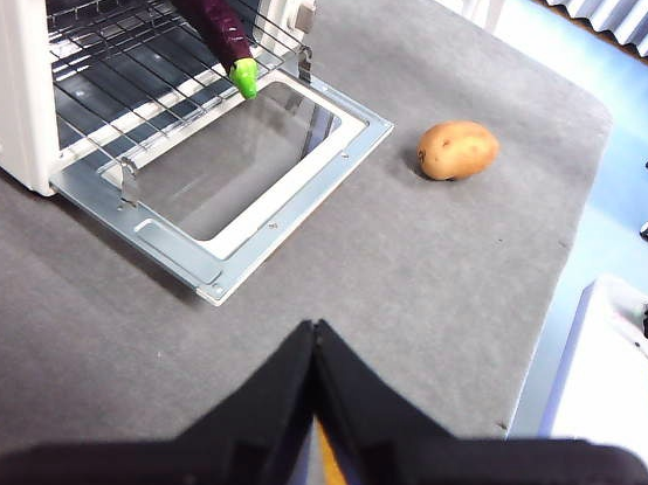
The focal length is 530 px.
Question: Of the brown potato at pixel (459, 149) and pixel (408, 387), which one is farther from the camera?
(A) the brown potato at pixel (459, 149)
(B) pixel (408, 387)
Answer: A

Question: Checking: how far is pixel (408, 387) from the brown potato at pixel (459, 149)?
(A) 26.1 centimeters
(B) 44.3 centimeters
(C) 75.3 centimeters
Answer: A

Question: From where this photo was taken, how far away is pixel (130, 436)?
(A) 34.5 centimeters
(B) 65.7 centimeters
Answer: A

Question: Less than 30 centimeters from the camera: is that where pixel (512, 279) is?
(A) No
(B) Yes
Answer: A

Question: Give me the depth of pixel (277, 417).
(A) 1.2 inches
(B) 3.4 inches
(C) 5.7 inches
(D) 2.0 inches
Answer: B

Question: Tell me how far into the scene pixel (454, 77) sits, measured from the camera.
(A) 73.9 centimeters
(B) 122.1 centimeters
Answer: A

